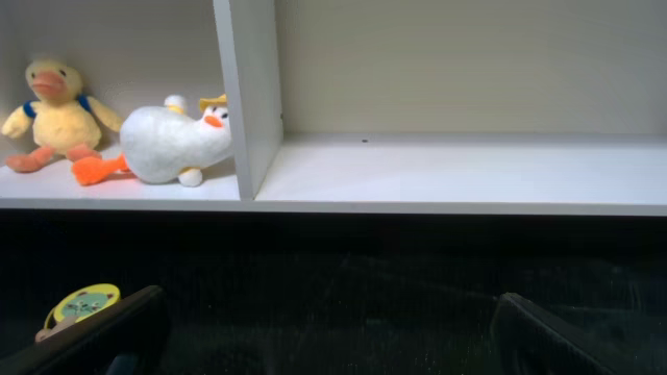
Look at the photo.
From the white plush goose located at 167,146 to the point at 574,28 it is 480 mm.
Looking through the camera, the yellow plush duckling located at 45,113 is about 385 mm away.
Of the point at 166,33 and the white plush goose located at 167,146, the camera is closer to the white plush goose located at 167,146.
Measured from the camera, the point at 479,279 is 334 mm away.
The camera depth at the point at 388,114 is 460 mm.
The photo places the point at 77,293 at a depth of 313 mm.
